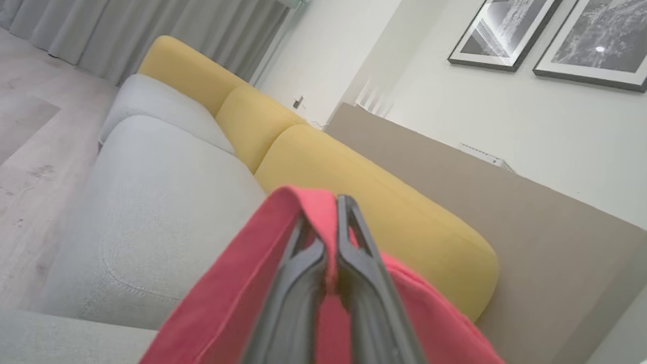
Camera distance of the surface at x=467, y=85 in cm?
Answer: About 164 centimeters.
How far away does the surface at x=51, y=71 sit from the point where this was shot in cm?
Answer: About 233 centimeters.
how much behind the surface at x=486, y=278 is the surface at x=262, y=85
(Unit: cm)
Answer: About 230 centimeters.
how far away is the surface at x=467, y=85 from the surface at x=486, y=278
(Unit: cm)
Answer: About 110 centimeters.
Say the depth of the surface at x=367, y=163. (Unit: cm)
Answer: About 119 centimeters.
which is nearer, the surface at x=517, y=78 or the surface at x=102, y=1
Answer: The surface at x=517, y=78.
